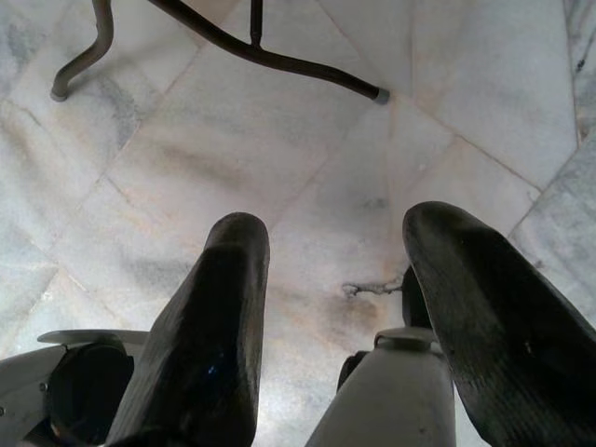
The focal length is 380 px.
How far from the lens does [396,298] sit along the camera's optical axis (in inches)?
24.38

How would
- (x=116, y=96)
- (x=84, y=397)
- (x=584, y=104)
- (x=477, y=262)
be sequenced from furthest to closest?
(x=116, y=96), (x=584, y=104), (x=84, y=397), (x=477, y=262)

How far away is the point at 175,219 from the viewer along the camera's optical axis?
0.683 metres

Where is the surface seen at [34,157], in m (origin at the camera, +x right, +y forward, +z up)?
(-0.520, 0.739, 0.122)

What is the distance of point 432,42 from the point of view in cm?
64.0

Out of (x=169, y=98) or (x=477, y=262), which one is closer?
(x=477, y=262)

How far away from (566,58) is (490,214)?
28.7 cm

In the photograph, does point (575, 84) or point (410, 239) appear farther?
point (575, 84)

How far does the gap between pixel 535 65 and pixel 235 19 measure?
53.1 cm

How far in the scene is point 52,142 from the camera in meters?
0.735

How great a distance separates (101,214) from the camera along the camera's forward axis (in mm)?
708

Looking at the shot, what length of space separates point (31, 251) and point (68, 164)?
0.185 metres

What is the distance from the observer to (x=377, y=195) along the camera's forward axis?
63.2cm

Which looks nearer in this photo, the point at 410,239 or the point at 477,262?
the point at 477,262

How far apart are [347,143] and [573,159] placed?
361 mm

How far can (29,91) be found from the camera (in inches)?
29.62

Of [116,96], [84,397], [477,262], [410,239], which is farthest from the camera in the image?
[116,96]

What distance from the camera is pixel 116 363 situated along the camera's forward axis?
351 millimetres

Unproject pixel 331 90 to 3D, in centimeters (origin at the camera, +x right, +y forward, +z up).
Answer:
(6.1, 65.4, 22.5)

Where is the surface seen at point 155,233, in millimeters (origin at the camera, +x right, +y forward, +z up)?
(-259, 688, -26)

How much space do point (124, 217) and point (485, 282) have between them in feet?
2.387

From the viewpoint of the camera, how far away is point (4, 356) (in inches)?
28.22

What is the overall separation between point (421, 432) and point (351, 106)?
56.6cm
